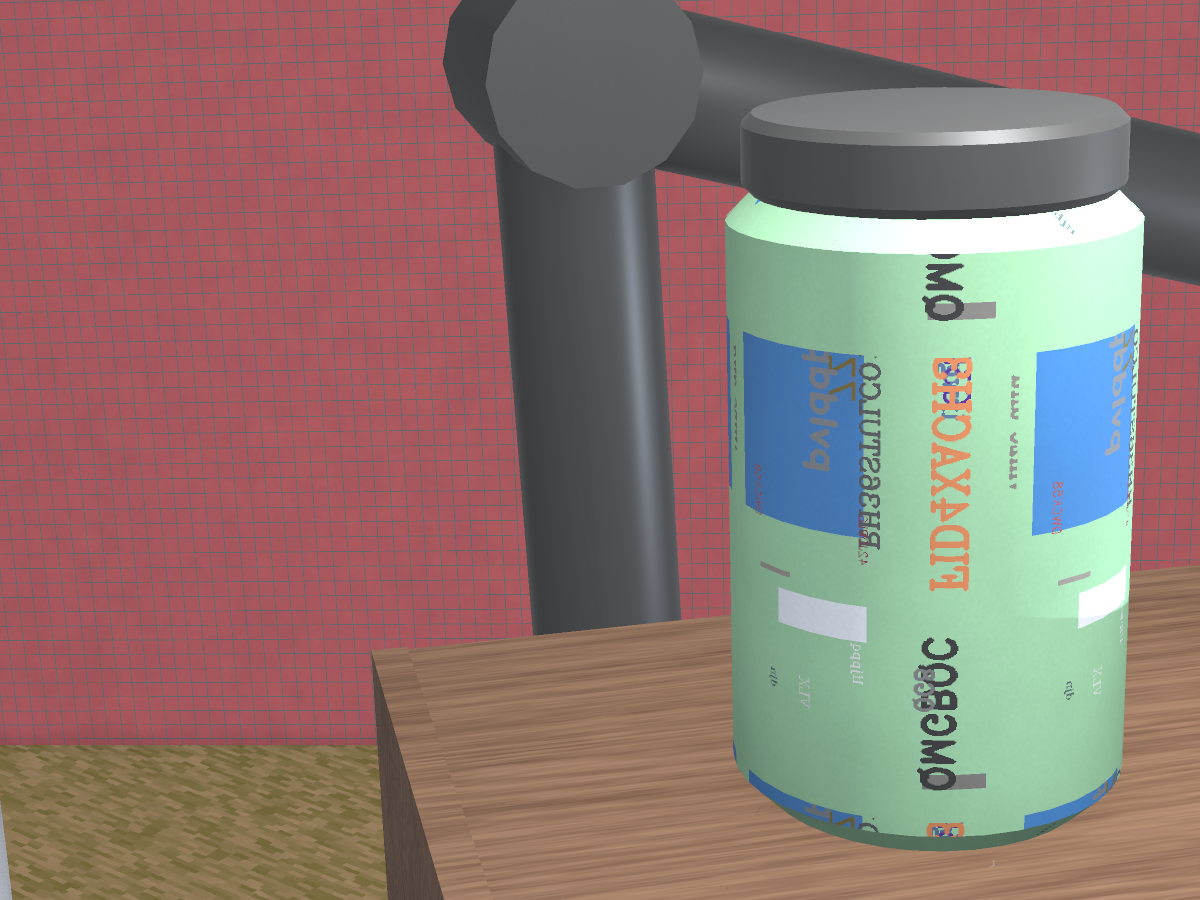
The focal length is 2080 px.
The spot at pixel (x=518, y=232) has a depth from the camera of 625 mm.
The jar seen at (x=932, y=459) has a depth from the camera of 364 mm.
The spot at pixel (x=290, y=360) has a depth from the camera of 3834 mm.
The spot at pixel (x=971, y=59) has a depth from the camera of 3596 mm.
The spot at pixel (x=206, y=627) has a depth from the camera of 3995 mm.
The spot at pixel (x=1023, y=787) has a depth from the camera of 383 mm.
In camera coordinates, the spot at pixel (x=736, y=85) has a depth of 617 mm.
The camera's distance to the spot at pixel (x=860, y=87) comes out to 630 mm.
